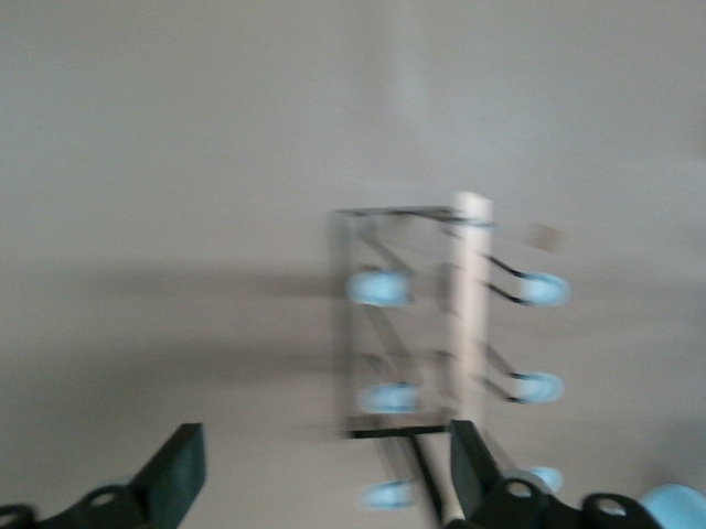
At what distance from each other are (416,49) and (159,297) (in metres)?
0.329

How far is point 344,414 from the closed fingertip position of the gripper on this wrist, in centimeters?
28.4

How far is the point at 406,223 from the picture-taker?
0.408 m

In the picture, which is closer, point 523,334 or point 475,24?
point 475,24

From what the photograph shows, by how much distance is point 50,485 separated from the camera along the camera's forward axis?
421 millimetres

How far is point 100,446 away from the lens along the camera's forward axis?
1.376ft

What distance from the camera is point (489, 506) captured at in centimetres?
9.9

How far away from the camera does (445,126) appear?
1.298 feet

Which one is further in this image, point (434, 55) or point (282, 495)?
point (282, 495)

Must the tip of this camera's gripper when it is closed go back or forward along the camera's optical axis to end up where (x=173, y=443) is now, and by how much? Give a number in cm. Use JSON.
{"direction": "back", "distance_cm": 3.1}

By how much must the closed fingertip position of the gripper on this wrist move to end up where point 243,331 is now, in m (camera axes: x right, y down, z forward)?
(-0.099, -0.002, 0.248)

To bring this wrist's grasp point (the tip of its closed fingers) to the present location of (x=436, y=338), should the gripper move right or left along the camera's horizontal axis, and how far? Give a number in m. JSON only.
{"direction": "right", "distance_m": 0.090}

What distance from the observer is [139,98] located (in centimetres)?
37.0

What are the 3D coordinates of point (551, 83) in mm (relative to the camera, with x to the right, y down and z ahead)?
(182, -174, 397)

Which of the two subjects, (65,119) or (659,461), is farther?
(659,461)

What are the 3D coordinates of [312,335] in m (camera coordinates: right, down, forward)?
(-0.043, 0.065, 0.418)

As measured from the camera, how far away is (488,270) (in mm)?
421

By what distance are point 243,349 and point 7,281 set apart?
22.1 cm

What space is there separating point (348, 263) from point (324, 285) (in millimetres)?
31

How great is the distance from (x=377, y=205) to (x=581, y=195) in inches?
7.95

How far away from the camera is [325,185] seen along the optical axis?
396 millimetres

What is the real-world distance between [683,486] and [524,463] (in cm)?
18.6

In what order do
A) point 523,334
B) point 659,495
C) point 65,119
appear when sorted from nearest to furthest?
point 65,119 < point 523,334 < point 659,495

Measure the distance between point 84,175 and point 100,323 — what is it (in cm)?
13.6

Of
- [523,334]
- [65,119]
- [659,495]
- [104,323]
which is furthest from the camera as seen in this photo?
[659,495]

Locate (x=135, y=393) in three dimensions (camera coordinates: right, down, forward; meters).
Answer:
(-0.216, 0.122, 0.414)

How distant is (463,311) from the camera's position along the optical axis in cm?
42.6
